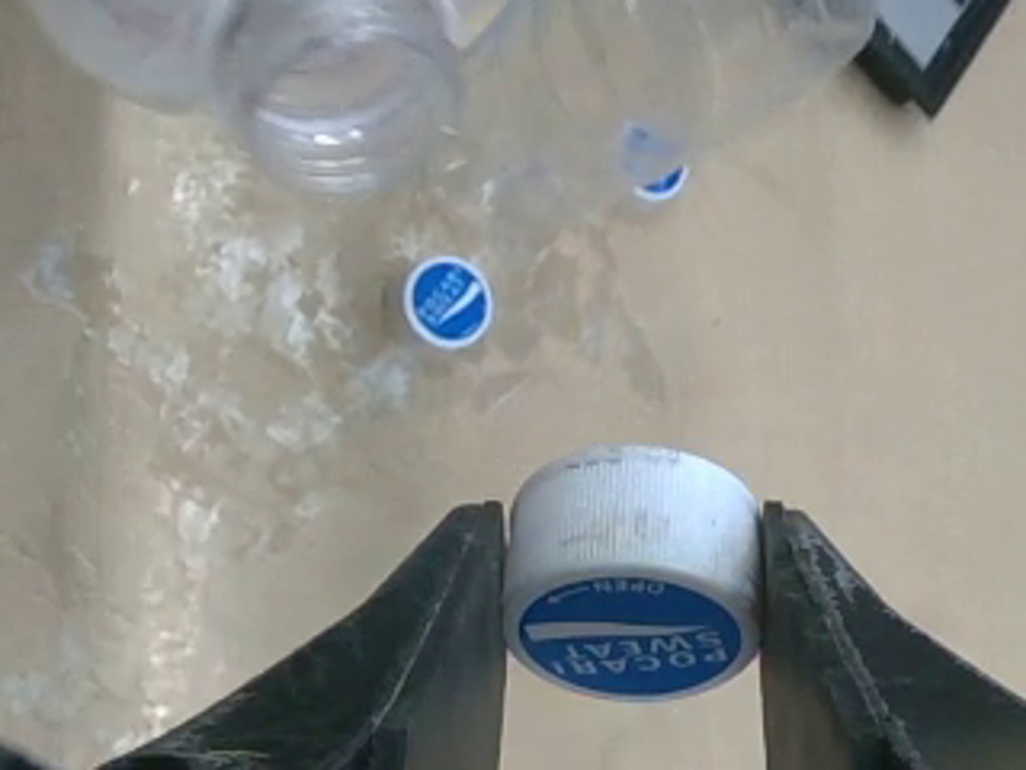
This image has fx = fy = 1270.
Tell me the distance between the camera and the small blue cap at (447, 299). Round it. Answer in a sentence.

The photo places the small blue cap at (447, 299) at a depth of 39 cm.

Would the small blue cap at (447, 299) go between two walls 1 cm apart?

Nope

